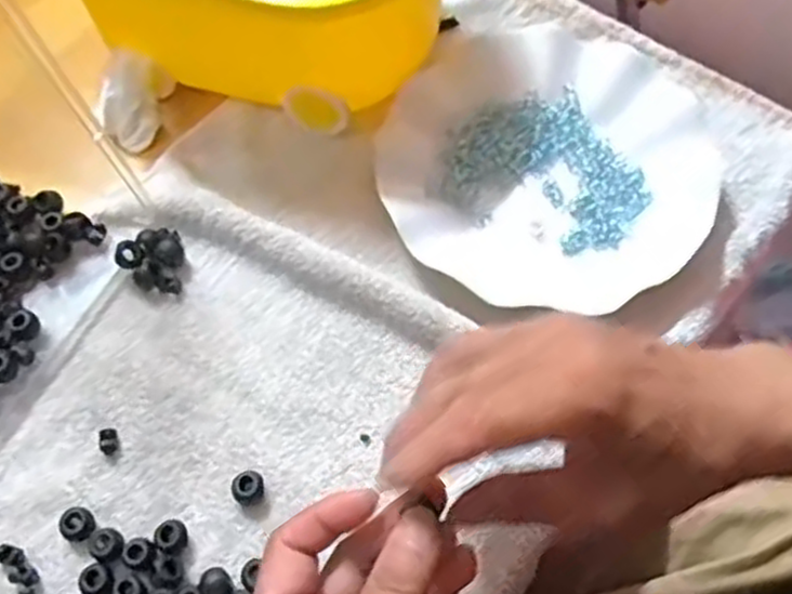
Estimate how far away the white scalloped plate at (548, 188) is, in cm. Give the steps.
Edges: (375, 170), (723, 170)
Physical span ≈ 19.7 cm
Span in the image = 723 - 375 = 348 px
Focal length ≈ 810 px
Distance = focal length × physical span / span in the image = 810 × 19.7 / 348 = 45.9 cm
